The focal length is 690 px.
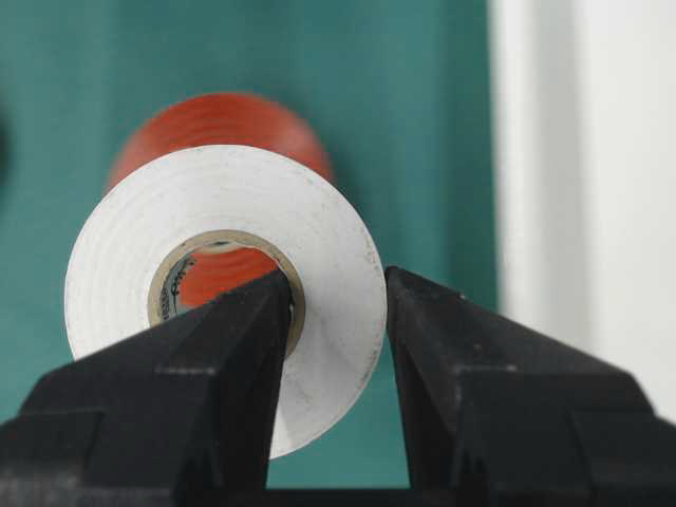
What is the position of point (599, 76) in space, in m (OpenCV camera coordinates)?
(0.099, -0.069, 0.254)

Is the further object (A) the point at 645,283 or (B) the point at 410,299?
(A) the point at 645,283

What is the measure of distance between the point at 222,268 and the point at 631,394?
0.542 feet

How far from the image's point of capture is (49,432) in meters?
0.079

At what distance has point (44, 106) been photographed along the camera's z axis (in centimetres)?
25.7

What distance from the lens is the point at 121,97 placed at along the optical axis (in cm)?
25.7

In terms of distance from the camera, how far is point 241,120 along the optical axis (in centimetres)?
23.5

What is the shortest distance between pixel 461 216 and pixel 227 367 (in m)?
0.166

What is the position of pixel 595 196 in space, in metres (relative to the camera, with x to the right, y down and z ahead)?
(0.095, -0.024, 0.249)

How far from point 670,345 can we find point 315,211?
0.162 meters

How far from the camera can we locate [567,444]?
78mm

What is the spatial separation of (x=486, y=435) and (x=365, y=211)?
0.572 ft

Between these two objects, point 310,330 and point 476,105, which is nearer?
point 310,330

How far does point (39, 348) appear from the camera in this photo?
246 mm

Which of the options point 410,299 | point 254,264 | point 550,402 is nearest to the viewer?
point 550,402

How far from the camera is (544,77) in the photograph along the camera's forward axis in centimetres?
25.5

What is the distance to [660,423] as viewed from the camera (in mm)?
79

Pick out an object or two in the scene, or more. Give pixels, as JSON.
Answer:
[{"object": "white tape", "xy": [228, 280]}]
